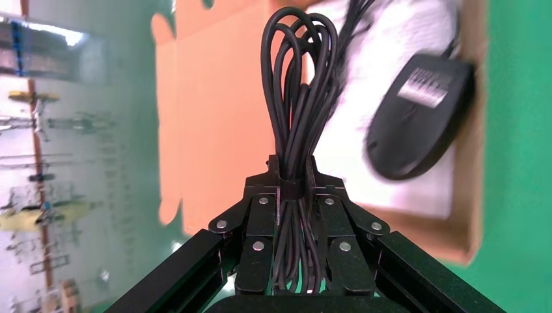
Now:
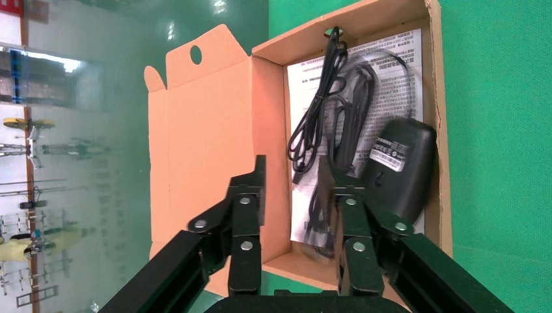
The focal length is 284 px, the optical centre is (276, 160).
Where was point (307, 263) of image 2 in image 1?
hidden
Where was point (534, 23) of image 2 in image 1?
out of view
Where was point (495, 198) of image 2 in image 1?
[537, 137]
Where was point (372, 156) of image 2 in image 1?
[400, 95]
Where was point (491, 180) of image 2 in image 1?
[535, 117]
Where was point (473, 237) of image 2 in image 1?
[509, 180]
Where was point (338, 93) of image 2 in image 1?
[364, 32]
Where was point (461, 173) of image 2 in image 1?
[499, 111]
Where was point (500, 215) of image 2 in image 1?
[542, 155]
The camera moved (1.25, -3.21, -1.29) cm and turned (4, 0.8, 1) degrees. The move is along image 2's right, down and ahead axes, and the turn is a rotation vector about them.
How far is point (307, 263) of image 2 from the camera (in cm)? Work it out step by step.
Same point in image 1: hidden, so can't triangulate
Estimated depth: about 28.9 cm
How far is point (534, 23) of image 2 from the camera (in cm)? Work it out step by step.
Same point in image 1: out of view, so can't triangulate
Estimated depth: about 18.1 cm
